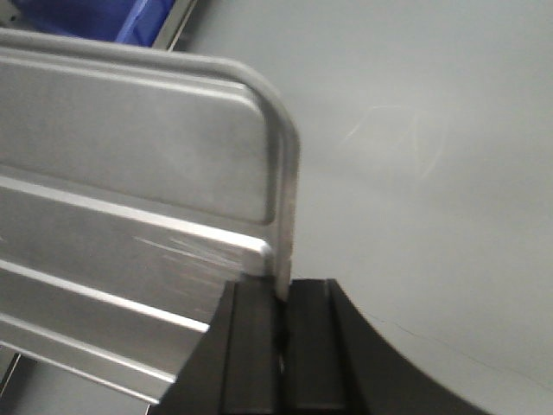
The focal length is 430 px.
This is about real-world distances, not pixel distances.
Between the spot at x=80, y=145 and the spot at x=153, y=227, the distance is 3 centimetres.
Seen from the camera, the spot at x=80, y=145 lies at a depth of 12 centimetres.
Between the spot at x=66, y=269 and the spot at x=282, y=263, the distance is 9 centimetres.
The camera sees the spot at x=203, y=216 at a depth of 12 centimetres.
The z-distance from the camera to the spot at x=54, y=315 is 17 centimetres.
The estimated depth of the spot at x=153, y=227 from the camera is 13 centimetres.
